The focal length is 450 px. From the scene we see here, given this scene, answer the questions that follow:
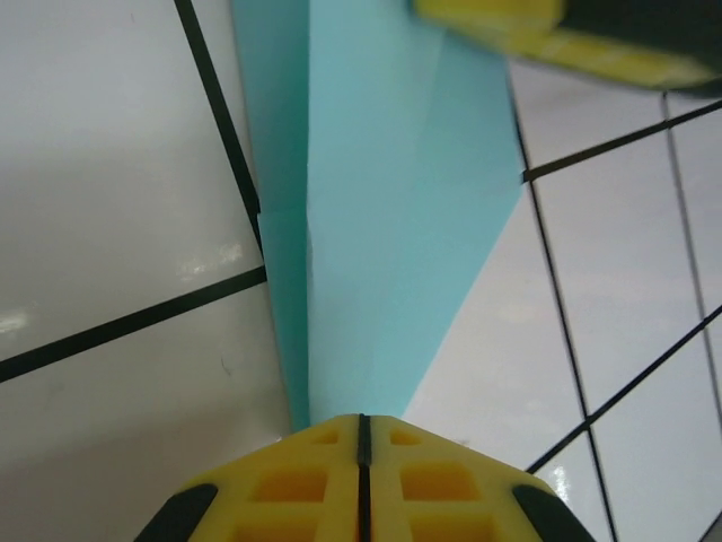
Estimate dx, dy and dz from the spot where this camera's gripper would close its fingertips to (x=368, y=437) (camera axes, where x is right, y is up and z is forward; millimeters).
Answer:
(0, 5, -15)

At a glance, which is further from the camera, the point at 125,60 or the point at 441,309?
the point at 441,309

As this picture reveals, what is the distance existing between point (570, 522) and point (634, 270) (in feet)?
0.548

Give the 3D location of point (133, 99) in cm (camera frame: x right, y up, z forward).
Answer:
(-4.9, 3.8, 9.7)

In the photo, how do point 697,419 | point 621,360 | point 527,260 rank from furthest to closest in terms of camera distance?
point 697,419, point 621,360, point 527,260

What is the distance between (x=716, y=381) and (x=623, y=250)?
0.350 feet

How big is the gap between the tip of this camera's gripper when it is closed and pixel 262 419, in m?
0.031

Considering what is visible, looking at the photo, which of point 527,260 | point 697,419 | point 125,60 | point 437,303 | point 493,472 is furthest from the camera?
point 697,419

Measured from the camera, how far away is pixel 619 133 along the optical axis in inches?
7.33

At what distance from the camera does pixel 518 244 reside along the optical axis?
0.513ft

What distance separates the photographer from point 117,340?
9.6 centimetres

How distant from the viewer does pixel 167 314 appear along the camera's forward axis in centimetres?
10.1

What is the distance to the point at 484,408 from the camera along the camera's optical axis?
0.486ft

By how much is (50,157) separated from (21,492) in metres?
0.067

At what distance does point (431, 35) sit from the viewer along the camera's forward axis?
11.8 cm

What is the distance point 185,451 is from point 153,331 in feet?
0.095

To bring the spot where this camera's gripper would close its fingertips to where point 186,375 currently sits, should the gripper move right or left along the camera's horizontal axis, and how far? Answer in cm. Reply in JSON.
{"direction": "left", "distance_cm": 4.1}

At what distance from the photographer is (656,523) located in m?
0.200

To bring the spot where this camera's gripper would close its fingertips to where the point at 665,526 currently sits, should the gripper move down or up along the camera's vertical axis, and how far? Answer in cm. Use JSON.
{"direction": "down", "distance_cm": 8.2}

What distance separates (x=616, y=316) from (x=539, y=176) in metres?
0.072

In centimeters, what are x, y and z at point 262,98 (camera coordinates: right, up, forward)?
(-2.4, 4.4, 11.1)

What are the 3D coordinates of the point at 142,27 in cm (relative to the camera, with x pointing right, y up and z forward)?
(-4.8, 5.4, 9.8)

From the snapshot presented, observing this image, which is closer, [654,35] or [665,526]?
[654,35]

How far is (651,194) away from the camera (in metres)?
0.198

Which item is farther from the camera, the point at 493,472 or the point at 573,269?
the point at 573,269

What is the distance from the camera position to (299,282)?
115 mm
